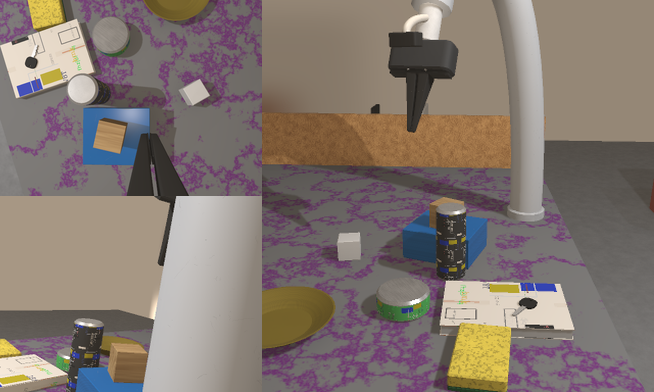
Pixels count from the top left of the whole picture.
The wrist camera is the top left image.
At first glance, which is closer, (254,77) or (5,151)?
(254,77)

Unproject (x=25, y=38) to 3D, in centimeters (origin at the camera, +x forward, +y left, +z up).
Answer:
(39.2, 25.0, 14.2)

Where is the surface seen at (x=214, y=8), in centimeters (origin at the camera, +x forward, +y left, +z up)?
(39.4, -19.9, 21.3)

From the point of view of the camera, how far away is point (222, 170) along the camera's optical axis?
0.38 metres

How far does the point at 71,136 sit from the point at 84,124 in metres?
0.09

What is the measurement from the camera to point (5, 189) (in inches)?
44.76

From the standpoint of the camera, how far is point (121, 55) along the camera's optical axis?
0.40 metres

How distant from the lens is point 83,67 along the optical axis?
1.261 ft

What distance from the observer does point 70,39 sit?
1.271ft

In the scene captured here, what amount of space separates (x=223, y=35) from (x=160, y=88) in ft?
0.64

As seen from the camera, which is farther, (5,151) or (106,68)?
(5,151)

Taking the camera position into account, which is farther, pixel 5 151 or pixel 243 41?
pixel 5 151

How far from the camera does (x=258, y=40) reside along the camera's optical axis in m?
0.39

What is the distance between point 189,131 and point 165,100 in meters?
0.09

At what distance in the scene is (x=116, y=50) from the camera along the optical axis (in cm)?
36.5

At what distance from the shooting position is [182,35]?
0.40 metres

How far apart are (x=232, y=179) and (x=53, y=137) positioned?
17.07 inches
